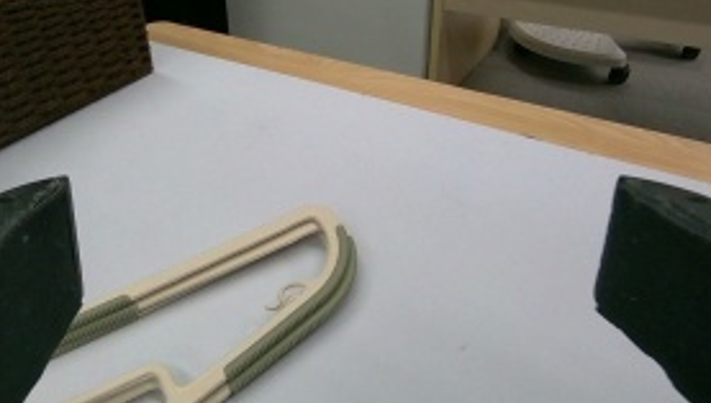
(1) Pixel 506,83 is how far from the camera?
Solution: 182.8 cm.
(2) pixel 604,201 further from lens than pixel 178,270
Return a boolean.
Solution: True
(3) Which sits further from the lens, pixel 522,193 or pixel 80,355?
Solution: Pixel 522,193.
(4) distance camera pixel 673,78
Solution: 184.2 cm.
